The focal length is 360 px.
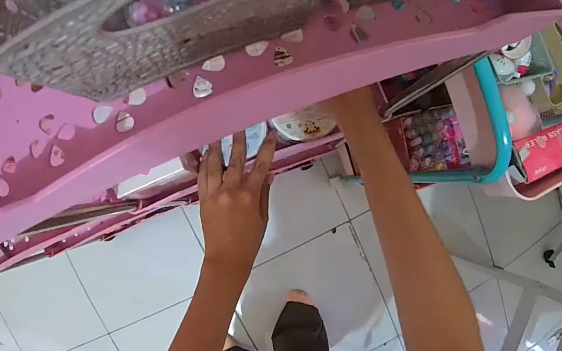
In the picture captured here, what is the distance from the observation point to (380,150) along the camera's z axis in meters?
0.261

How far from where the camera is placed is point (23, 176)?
129 mm

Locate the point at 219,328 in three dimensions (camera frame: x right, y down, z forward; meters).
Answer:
(-0.053, 0.133, 0.289)

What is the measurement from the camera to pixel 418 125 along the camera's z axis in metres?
0.571

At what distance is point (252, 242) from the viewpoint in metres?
0.327

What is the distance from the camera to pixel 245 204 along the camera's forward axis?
0.332 m

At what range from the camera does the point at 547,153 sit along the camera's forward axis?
0.310 metres

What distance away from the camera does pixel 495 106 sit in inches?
10.51

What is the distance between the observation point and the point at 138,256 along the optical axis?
4.021 feet

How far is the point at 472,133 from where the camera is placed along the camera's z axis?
33.3cm
